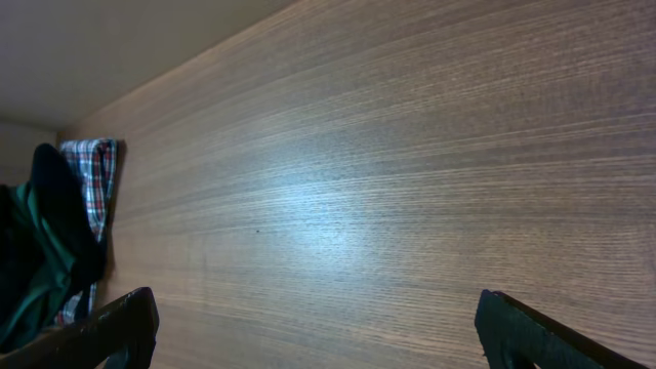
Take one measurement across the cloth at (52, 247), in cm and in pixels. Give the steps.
True size ≈ 32.8 cm
Endpoints: (52, 148), (52, 318)
Apparent size = 318 − 148 = 170 px
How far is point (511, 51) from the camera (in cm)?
26.1
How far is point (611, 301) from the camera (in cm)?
20.9
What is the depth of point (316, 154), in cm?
36.1
